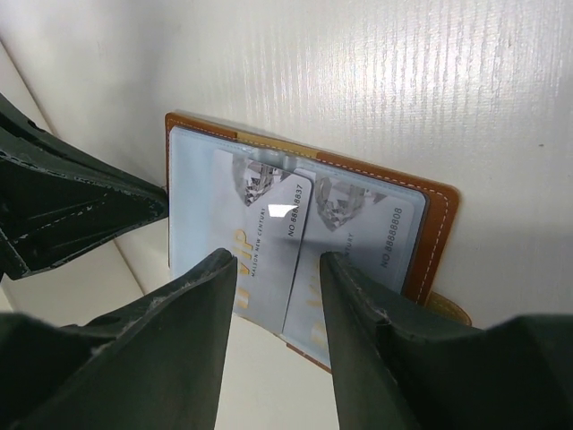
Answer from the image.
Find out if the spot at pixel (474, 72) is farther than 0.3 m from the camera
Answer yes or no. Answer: No
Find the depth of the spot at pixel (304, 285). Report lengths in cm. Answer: 16.7
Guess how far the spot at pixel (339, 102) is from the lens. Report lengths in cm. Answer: 14.1
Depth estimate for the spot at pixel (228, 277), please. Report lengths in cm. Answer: 13.3
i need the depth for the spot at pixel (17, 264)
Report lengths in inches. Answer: 6.9
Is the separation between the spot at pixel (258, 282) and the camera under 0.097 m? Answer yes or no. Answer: No
